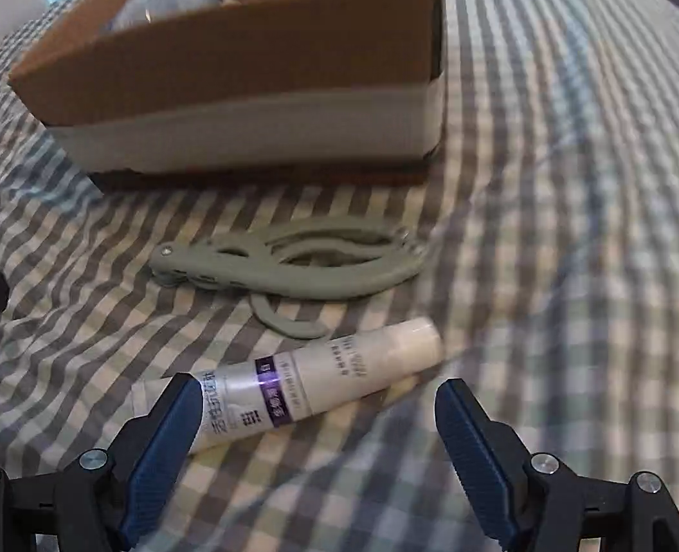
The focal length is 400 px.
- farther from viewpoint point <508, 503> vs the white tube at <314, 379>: white tube at <314, 379>
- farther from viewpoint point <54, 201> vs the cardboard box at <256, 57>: point <54, 201>
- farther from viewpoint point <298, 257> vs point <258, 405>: point <298, 257>
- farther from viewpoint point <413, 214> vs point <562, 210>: point <413, 214>
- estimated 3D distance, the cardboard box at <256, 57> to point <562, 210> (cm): 14.9
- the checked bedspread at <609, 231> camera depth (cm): 14.5
